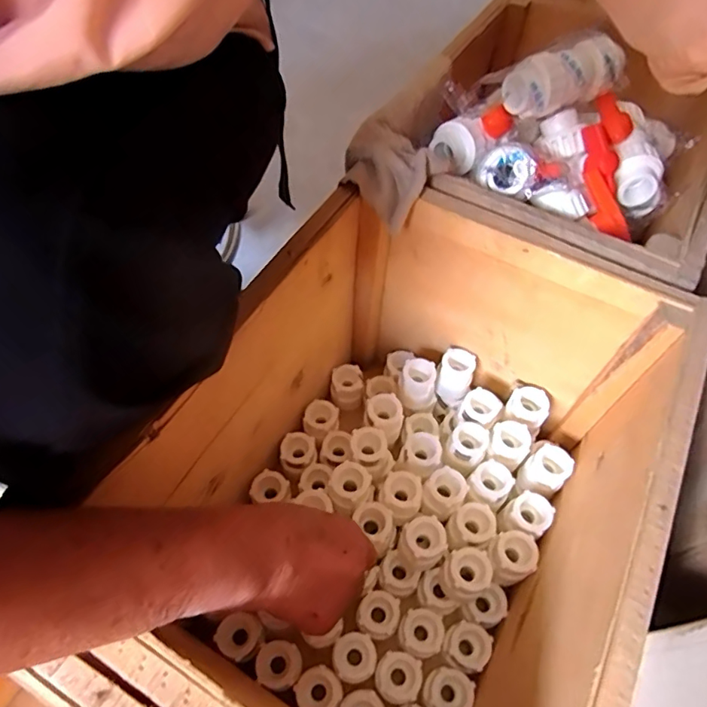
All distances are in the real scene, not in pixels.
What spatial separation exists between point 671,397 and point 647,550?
0.120 metres

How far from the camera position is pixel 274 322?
40.2cm

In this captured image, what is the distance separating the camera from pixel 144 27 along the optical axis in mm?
163

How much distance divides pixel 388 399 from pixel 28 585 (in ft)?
1.206

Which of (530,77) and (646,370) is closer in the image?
(646,370)

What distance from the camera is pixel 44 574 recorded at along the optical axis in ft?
0.648

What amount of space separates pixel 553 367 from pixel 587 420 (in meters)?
0.061

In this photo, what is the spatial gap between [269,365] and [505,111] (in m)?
0.333

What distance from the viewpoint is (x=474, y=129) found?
0.518 metres

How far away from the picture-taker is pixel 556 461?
48.9 cm

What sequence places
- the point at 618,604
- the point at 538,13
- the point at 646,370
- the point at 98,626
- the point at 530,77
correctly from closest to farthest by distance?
the point at 98,626
the point at 618,604
the point at 646,370
the point at 530,77
the point at 538,13

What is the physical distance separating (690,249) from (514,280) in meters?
0.138

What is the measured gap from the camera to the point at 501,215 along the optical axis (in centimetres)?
43.8

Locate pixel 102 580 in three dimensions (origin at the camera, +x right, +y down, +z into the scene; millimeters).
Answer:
(-109, 99, 213)

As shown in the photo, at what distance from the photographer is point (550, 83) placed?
47.0 cm

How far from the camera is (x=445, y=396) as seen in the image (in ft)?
1.873

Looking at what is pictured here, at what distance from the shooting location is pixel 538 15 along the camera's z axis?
0.668m

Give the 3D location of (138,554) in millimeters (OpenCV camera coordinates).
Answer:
(-100, 94, 230)

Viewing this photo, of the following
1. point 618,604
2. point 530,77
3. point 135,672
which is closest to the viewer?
point 135,672

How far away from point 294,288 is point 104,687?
0.284 meters

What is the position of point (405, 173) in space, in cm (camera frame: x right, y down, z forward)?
(4.4, -15.0, 44.0)

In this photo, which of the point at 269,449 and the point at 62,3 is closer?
the point at 62,3

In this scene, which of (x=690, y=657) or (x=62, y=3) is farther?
(x=690, y=657)
